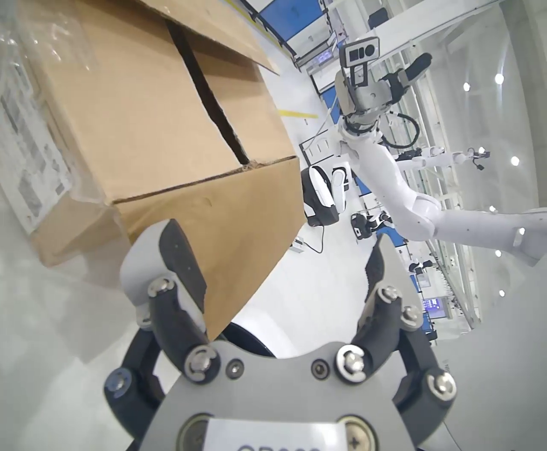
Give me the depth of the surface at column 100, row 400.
6.8 in.
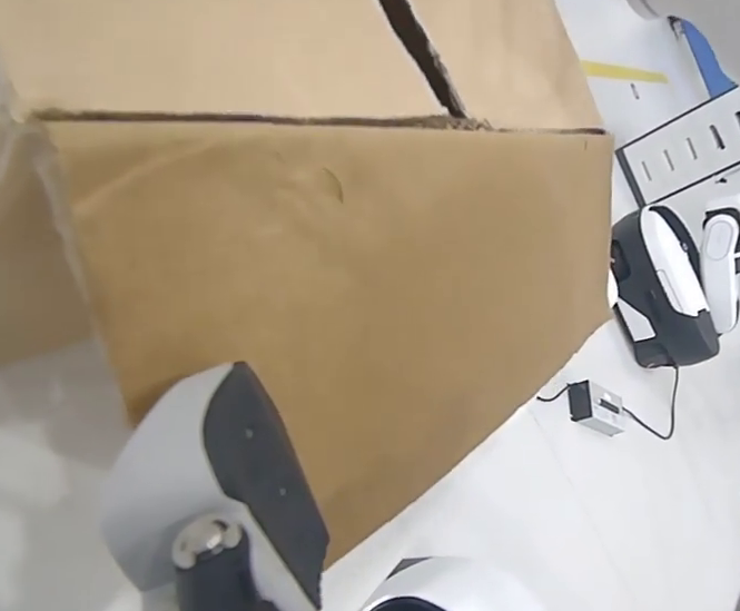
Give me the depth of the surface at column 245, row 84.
5.2 in.
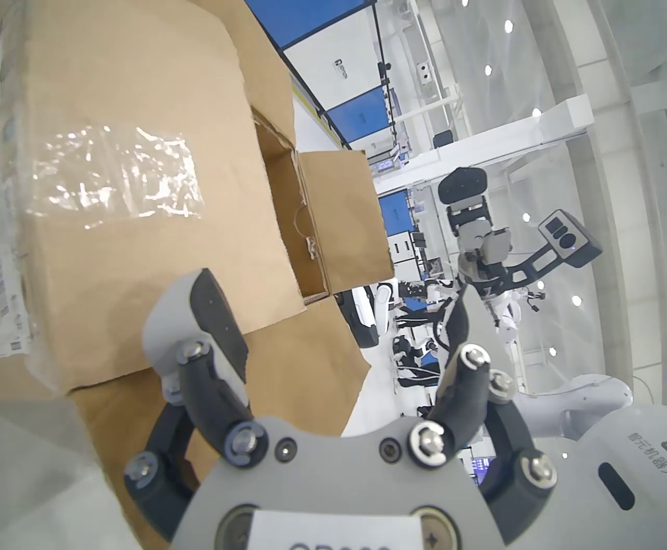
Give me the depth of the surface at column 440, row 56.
194.3 in.
